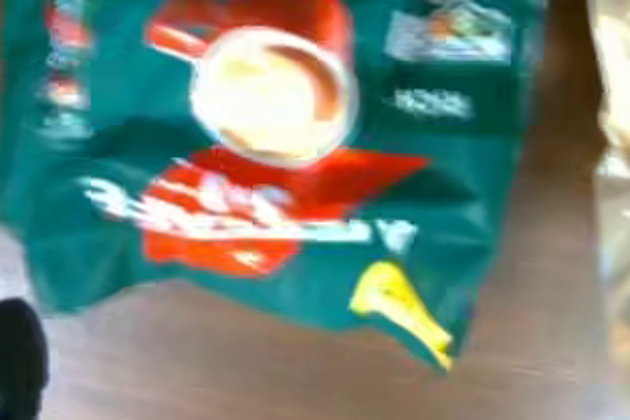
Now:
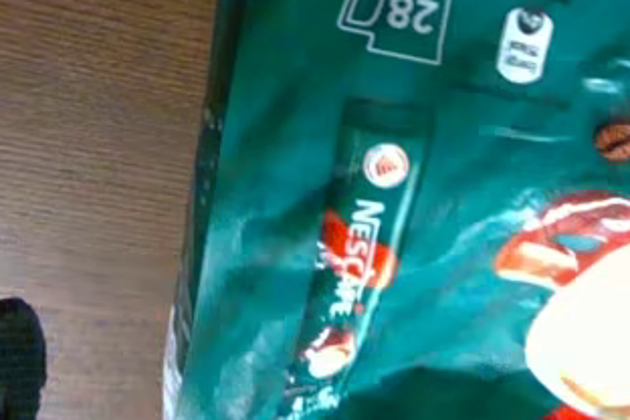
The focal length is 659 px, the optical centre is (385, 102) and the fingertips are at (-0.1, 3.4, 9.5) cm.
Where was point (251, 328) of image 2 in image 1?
[23, 77]
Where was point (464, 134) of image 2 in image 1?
out of view
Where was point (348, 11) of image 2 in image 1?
out of view
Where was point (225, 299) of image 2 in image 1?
[10, 61]
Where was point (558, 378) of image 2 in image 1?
[213, 124]
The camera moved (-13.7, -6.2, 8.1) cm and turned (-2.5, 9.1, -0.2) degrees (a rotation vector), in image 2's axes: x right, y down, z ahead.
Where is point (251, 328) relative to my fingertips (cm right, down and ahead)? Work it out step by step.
Same point in image 1: (23, 77)
Lens distortion: small
Corrected for the turn = (23, 77) rotated by (2.5, -9.1, 0.2) degrees = (-129, 42)
Disparity in x = -129 - 251 = -380 px
Pixels from centre = -129 - 385 = -514 px
Depth = (focal length * move right - pixels from centre * move ahead) / disparity = (659 * (-13.7) - (-514) * 8.1) / (-380) = (-9028.3 - (-4163.4)) / (-380) = -4864.9 / (-380) = 12.8 cm
Right of the camera = (x - centre x) * depth / focal length = (251 - 385) * 12.8 / 659 = -2.6 cm
Down from the camera = (y - centre y) * depth / focal length = (328 - 102) * 12.8 / 659 = 4.4 cm
Offset = (right, down, depth) - fingertips = (-2.6, 4.4, 12.8) - (-0.1, 3.4, 9.5) = (-2.5, 1.0, 3.3) cm
Between the fingers? no
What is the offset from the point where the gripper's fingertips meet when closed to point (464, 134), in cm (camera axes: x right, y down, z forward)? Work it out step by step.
Same point in image 1: out of view, so can't triangulate
Estimated depth ~ 11.7 cm
Right of the camera = (x - centre x) * depth / focal length = (464 - 385) * 11.7 / 659 = 1.4 cm
Down from the camera = (y - centre y) * depth / focal length = (134 - 102) * 11.7 / 659 = 0.6 cm
Offset = (right, down, depth) - fingertips = (1.4, 0.6, 11.7) - (-0.1, 3.4, 9.5) = (1.5, -2.8, 2.2) cm
Between the fingers? no
